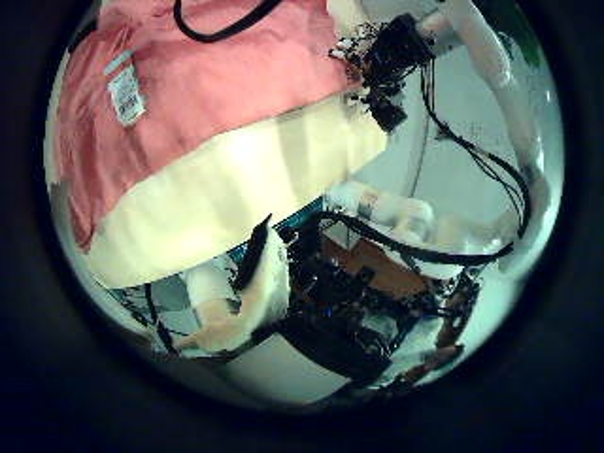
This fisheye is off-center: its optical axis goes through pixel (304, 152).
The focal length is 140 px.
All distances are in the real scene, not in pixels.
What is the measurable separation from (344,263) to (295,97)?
5.654 feet

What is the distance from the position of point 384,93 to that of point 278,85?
0.728 feet

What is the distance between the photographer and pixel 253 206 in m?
0.251

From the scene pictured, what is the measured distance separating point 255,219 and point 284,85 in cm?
25.2

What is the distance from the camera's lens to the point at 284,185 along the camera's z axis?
28.9 cm

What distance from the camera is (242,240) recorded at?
0.246 meters

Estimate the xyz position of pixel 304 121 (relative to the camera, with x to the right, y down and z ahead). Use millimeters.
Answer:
(1, -63, 287)

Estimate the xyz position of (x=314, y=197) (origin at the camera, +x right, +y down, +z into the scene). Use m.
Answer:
(0.026, 0.115, 0.362)

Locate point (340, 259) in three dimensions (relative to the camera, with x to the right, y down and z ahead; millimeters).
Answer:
(403, 1184, 1323)

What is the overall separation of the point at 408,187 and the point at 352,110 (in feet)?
3.547

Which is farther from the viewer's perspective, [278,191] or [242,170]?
[278,191]

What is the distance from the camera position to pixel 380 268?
3.519 feet

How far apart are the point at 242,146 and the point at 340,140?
0.851ft

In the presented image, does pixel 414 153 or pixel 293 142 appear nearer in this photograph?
pixel 293 142

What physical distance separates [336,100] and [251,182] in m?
0.268

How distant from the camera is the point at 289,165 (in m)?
0.286

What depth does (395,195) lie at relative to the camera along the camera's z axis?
0.348 meters

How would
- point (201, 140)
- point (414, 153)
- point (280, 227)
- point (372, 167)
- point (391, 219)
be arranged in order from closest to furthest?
point (201, 140)
point (391, 219)
point (280, 227)
point (414, 153)
point (372, 167)

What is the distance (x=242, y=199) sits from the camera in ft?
0.763

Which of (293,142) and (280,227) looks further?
(280,227)

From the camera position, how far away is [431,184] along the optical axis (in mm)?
862

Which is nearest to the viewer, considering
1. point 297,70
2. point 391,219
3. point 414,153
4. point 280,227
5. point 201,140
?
point 201,140

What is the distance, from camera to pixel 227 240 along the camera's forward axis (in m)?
0.224
